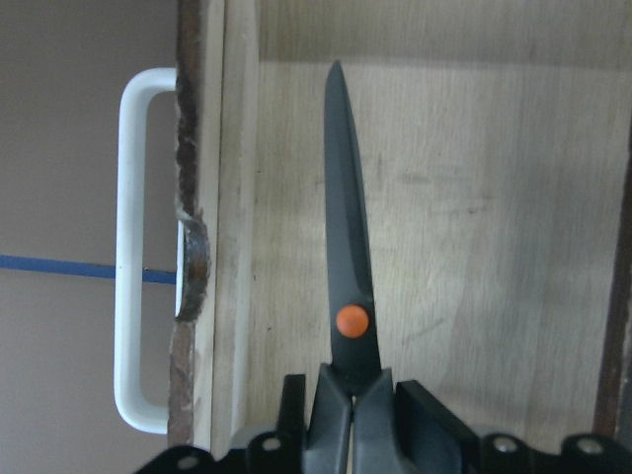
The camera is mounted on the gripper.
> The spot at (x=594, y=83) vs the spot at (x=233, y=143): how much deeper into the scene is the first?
About 3.2 cm further away.
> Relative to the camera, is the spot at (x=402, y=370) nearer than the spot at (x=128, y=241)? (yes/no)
no
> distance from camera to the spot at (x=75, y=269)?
Roughly 35.0 cm.
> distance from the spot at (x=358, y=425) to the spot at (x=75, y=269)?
The distance is about 29.4 cm.
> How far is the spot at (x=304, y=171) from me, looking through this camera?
About 24.2 cm from the camera.
